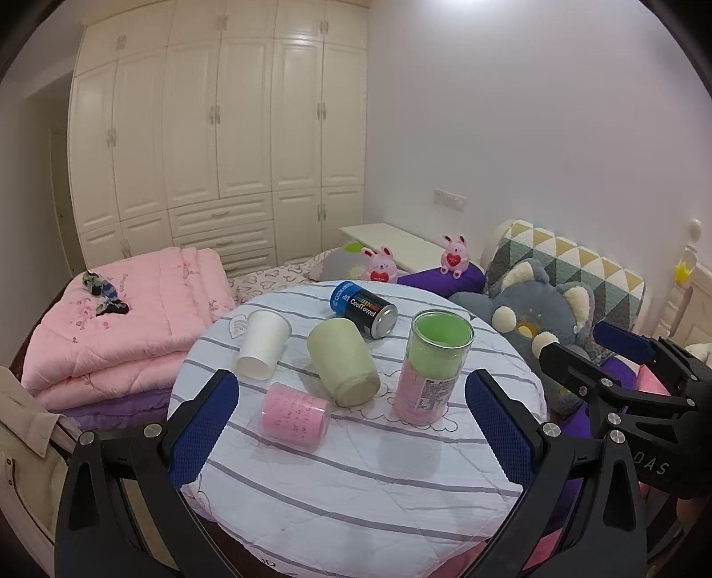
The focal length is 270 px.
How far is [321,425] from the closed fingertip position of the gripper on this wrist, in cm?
16.2

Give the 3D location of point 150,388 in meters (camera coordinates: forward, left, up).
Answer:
(0.659, 0.631, -0.305)

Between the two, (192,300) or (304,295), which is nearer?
(304,295)

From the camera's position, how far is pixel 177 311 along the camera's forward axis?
827mm

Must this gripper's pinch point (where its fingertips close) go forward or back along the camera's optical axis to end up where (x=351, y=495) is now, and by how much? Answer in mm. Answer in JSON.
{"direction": "forward", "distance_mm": 88}

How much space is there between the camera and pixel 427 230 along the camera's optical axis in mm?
1682

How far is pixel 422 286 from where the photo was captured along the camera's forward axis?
940 mm

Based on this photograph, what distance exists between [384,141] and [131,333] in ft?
6.430

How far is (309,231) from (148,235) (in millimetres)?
1277

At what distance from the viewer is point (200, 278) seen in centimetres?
110.4

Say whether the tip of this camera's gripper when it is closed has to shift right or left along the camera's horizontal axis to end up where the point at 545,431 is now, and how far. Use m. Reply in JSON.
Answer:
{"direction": "right", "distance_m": 0.062}

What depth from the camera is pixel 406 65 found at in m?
1.358

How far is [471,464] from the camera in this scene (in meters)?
0.242

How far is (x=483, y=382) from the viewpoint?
0.308ft

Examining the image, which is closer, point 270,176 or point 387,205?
point 270,176

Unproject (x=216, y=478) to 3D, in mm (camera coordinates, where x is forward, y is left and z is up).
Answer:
(219, 144, -200)

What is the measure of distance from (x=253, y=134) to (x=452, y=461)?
2052mm

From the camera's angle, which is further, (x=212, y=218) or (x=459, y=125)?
(x=212, y=218)

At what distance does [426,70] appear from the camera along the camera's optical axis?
124.3 centimetres

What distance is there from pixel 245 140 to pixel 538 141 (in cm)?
178.3

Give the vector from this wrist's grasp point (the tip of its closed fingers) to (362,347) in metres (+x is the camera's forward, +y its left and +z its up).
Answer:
(0.216, -0.016, -0.036)

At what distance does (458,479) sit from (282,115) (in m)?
2.134

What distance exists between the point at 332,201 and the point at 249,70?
127.1cm

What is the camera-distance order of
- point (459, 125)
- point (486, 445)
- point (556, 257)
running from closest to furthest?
point (486, 445)
point (556, 257)
point (459, 125)

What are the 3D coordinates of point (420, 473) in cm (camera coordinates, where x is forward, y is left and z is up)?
(24.0, -7.6, -19.3)

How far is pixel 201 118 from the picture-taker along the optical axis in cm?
138.1

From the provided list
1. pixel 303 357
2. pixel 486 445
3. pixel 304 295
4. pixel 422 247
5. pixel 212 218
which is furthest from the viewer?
pixel 212 218
